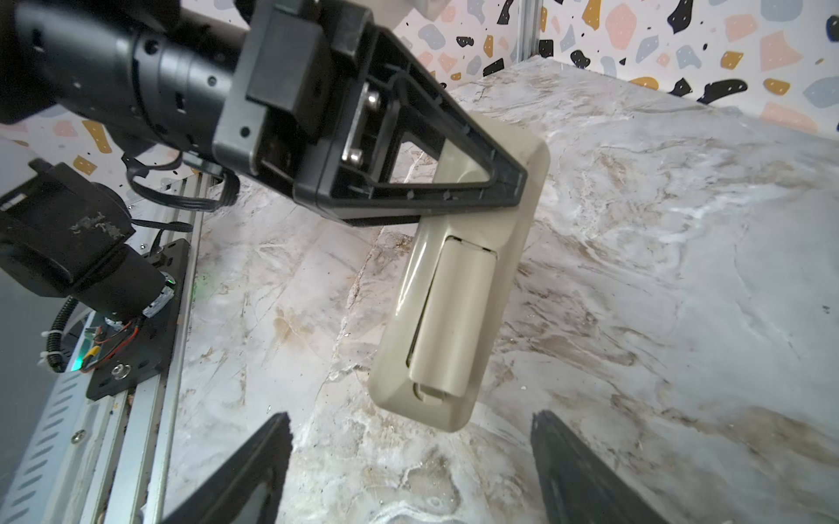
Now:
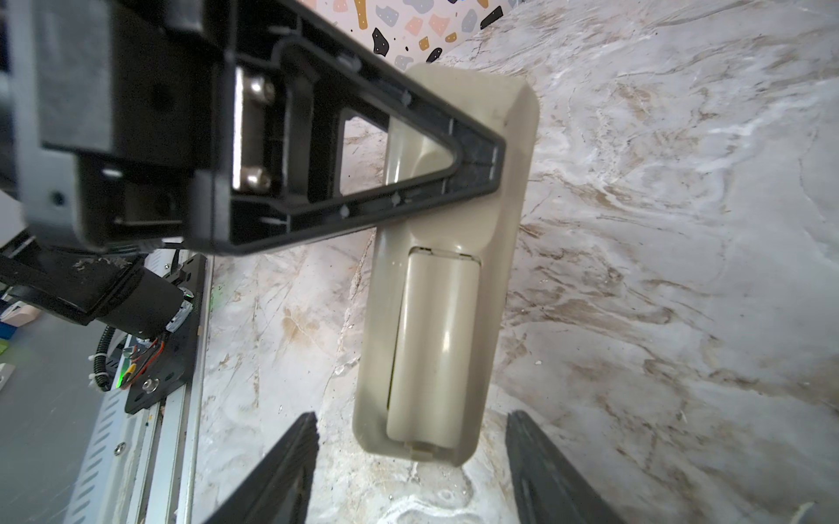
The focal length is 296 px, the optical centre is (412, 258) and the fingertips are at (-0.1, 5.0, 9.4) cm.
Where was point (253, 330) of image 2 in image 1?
[241, 326]
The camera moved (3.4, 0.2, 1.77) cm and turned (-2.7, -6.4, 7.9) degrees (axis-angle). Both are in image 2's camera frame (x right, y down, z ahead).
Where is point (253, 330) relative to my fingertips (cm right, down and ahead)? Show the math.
Match in image 1: (241, 326)
Lens distortion: small
With the camera's turn undone = (241, 326) rotated by (2.7, 6.4, -7.9) degrees = (293, 327)
Shift in x = 293 - 253 = 40 px
Pixels from centre = 293 - 412 = -119 px
Depth = (focal length × move right - pixels from centre × move ahead) / shift = (296 × 3.4 - (-119) × 1.77) / 40 = (1006.4 - (-210.63)) / 40 = 1217.03 / 40 = 30.4 cm
Right of the camera ≈ -16.3 cm
Down from the camera ≈ 7.0 cm
Offset = (right, down, depth) - fingertips = (-16.3, 7.0, 30.4) - (-0.1, 5.0, 9.4) = (-16.2, 2.0, 21.0) cm
Is that point where the fingertips would close? no
